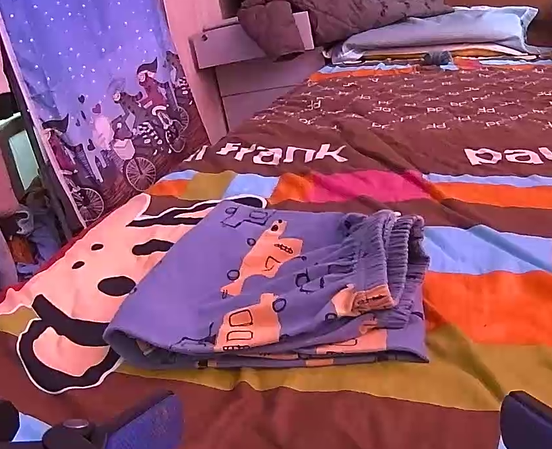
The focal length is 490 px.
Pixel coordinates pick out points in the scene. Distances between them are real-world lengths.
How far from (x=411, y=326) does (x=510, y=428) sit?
203mm

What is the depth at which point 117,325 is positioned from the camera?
320 millimetres

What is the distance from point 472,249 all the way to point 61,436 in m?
0.395

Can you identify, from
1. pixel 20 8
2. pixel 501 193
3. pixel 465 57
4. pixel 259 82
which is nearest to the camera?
pixel 501 193

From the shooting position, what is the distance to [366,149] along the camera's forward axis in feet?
2.302

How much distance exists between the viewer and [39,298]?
17.20 inches

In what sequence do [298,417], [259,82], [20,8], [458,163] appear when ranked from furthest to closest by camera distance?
[259,82] → [20,8] → [458,163] → [298,417]

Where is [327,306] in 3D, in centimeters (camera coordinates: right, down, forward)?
(3.2, 5.2, 30.9)

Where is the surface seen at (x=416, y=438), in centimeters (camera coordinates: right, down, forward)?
(7.1, 11.0, 23.0)

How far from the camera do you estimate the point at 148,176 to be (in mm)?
1245

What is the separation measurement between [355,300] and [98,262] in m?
0.298

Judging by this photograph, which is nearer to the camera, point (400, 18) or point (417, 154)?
point (417, 154)

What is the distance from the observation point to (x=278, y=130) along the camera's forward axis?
83.9 cm

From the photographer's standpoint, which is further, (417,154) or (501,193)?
(417,154)

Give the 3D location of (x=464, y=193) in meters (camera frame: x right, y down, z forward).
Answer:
(0.209, -0.037, 0.524)

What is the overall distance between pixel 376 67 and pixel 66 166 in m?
0.922

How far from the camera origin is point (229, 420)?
273 mm

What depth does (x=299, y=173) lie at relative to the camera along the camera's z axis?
0.673m

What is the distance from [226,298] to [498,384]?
20.3 cm

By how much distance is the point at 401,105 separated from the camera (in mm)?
944

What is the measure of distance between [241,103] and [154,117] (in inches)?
21.52

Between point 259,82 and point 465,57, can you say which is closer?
point 465,57

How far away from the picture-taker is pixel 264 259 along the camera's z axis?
0.399 m
